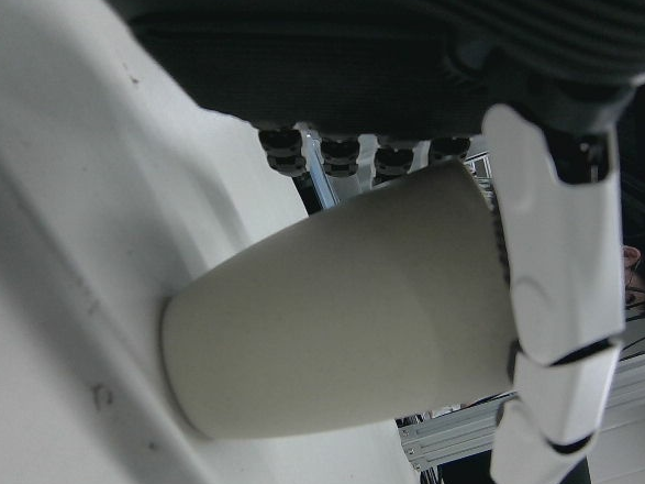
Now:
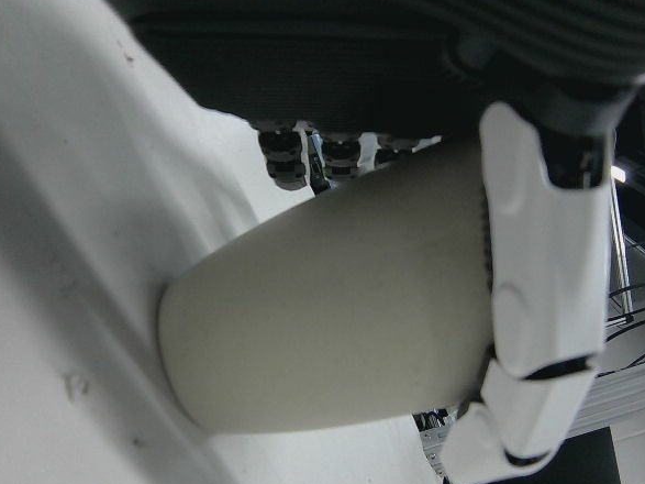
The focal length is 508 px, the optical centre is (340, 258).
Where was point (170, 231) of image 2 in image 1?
[173, 246]
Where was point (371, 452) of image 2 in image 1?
[354, 450]
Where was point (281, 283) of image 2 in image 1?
[285, 305]
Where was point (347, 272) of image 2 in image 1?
[345, 297]
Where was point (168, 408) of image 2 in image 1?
[175, 415]
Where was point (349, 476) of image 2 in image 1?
[334, 474]
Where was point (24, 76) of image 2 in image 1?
[45, 108]
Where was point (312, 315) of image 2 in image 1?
[313, 335]
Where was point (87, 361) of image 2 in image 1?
[106, 374]
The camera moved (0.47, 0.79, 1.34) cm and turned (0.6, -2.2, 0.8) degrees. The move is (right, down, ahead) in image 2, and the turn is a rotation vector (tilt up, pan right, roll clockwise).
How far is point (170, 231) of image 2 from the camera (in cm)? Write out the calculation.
Same point in image 1: (173, 246)
Lens distortion: small
With the camera's turn undone = (173, 246) rotated by (-0.6, 2.2, -0.8) degrees = (194, 254)
Disparity in x = 194 − 170 = 24 px
Pixels from centre = 194 − 340 = -146 px
Depth = (focal length × move right − pixels from centre × move ahead) / disparity = (508 × 0.47 − (-146) × 1.34) / 24 = (238.76 − (-195.64)) / 24 = 434.4 / 24 = 18.1 cm
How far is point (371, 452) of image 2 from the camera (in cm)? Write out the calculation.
Same point in image 1: (354, 450)
Lens distortion: small
With the camera's turn undone = (354, 450) rotated by (-0.6, 2.2, -0.8) degrees = (376, 456)
Disparity in x = 376 − 371 = 5 px, too small to triangulate
Estimated depth ≈ 38.0 cm
